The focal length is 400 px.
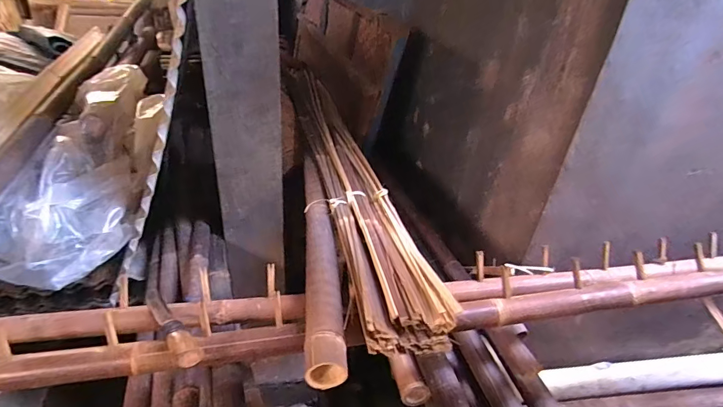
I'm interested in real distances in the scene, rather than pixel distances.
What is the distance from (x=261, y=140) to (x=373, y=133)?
626mm

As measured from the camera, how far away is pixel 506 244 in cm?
129.7

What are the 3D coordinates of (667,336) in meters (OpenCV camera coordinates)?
(1.205, 0.525, 1.587)

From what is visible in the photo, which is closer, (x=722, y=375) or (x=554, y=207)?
(x=554, y=207)

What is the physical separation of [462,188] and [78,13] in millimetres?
2334

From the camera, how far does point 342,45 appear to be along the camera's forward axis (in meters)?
2.126

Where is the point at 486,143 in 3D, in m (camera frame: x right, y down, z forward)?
(0.422, -0.202, 1.358)

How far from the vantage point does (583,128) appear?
106.0 centimetres

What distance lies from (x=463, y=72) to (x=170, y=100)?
0.950 metres

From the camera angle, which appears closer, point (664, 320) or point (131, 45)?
point (664, 320)

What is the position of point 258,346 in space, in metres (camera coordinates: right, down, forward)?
(-0.206, 0.286, 0.807)

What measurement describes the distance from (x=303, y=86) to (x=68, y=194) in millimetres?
1220

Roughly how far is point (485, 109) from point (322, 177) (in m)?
0.583

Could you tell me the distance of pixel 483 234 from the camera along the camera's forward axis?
141.3cm

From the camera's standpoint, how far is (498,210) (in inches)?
52.29

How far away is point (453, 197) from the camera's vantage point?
1576 millimetres

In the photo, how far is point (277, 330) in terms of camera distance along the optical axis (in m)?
0.827

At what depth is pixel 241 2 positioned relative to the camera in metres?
1.020

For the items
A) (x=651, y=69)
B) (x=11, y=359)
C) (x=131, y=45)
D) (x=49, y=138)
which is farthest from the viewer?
(x=131, y=45)

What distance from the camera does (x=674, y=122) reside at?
1.037 metres

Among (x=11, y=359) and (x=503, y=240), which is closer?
(x=11, y=359)

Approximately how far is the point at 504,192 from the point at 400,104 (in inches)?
33.83

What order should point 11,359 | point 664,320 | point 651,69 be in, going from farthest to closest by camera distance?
point 664,320 > point 651,69 > point 11,359
